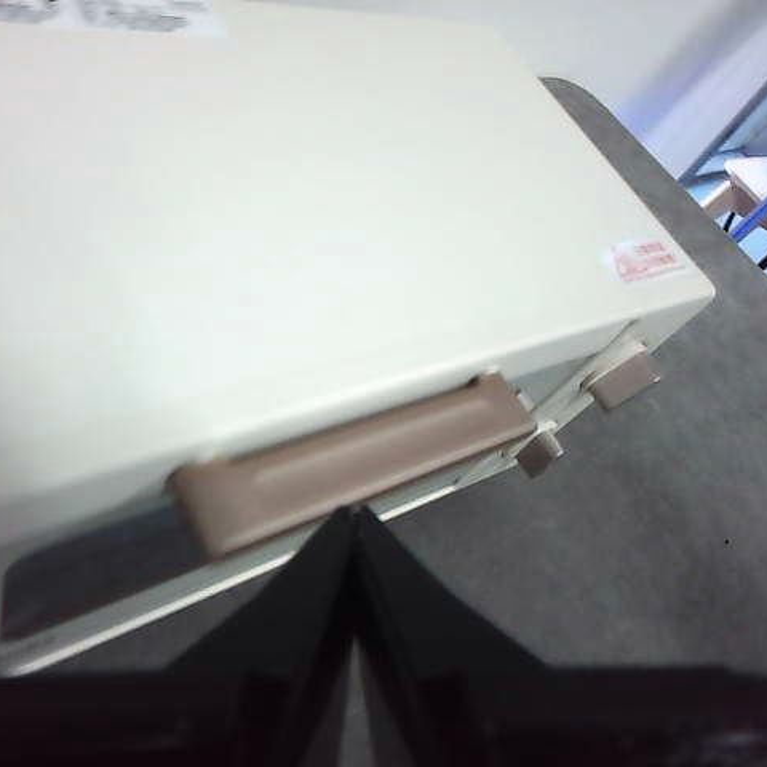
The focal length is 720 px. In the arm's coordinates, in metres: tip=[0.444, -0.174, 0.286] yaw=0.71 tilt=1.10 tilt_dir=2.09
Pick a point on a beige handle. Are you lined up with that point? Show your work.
Beige handle: pixel (350, 454)
Going straight down, the gripper lands at: (259, 682)
Gap right in the picture ~ 0.026 m
Gap up in the picture ~ 0.074 m
Picture right, in the arm's axes = (cos(yaw), sin(yaw)) = (cos(0.71), sin(0.71)) = (0.758, 0.652)
Picture up, in the arm's axes = (-sin(yaw), cos(yaw)) = (-0.652, 0.758)
Move = gap right * picture right + gap up * picture up = 0.026 * (0.758, 0.652) + 0.074 * (-0.652, 0.758) = (-0.029, 0.073) m
Goal = tip + move = (0.444, -0.174) + (-0.029, 0.073) = (0.415, -0.101) m
Length of the move = sqrt((-0.029)**2 + 0.073**2) = 0.079 m
Lined up (within 0.02 m)? 0.079 >= 0.02, so no
